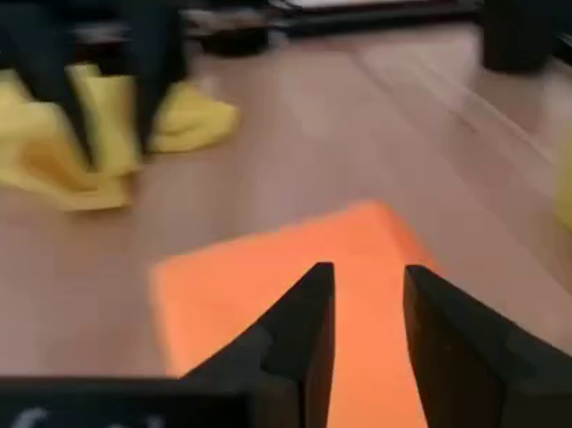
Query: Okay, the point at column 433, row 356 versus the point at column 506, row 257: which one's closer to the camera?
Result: point at column 433, row 356
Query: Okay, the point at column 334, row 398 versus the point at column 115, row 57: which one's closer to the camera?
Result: point at column 334, row 398
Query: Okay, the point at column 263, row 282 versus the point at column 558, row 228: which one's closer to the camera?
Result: point at column 263, row 282
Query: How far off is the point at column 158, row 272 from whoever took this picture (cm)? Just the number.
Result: 27.3
